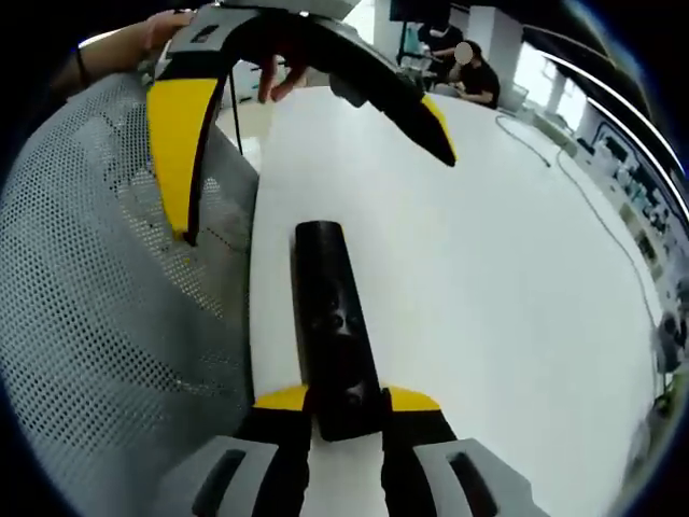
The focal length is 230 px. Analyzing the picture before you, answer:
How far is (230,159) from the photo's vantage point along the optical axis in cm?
19.1

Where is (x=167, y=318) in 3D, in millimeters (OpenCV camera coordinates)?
(-95, 21, 94)

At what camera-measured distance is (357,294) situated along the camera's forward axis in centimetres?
15.0

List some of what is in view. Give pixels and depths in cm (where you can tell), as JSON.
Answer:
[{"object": "black remote control", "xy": [334, 311], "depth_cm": 13.3}, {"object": "grey mesh chair", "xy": [108, 302]}, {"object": "white table", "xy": [483, 280], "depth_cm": 16.5}]

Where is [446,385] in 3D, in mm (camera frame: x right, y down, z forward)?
(64, 68, 124)

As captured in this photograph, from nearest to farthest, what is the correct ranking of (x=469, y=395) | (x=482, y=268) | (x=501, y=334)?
(x=469, y=395) → (x=501, y=334) → (x=482, y=268)

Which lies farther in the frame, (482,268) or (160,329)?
(482,268)

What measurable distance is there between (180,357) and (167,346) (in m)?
0.010

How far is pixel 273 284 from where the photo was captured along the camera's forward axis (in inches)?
6.30

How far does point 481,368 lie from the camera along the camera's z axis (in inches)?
5.02

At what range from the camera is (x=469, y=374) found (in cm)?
12.6

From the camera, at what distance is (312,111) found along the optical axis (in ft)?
1.207

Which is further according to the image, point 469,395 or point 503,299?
point 503,299

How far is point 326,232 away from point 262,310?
0.072 meters

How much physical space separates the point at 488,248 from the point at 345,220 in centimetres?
13.7

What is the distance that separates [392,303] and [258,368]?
3.88 inches

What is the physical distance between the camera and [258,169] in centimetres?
25.2

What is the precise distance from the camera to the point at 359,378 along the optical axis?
114 mm
